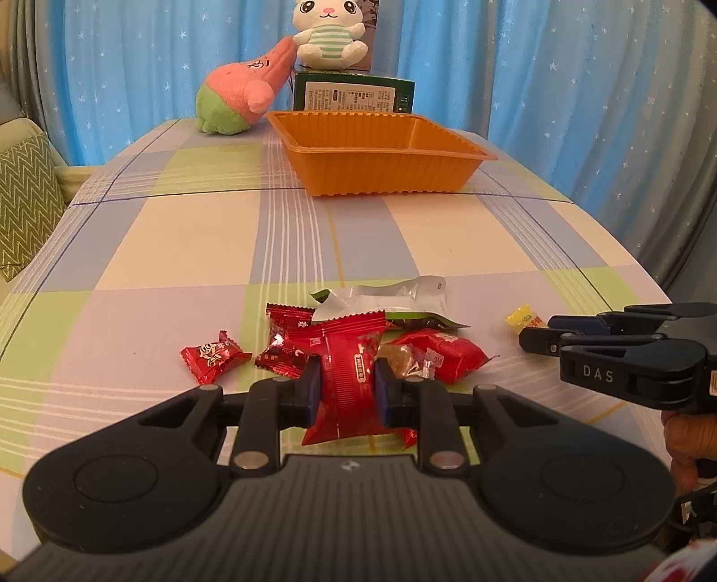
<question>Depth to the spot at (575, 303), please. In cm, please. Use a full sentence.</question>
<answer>The spot at (575, 303) lies at roughly 29.1 centimetres from the camera.</answer>
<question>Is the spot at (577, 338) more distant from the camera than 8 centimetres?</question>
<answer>yes</answer>
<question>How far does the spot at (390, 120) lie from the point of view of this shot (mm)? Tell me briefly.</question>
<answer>The spot at (390, 120) sits 515 millimetres from the camera.</answer>
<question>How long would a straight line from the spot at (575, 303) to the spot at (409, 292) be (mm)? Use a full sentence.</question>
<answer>The direct distance between the spot at (575, 303) and the spot at (409, 292) works out to 194 millimetres.</answer>
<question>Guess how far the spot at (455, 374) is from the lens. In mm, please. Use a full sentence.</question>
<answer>Looking through the camera, the spot at (455, 374) is about 188 millimetres away.</answer>
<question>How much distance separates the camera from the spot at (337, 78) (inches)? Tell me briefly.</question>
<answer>The depth of the spot at (337, 78) is 18.7 inches.</answer>
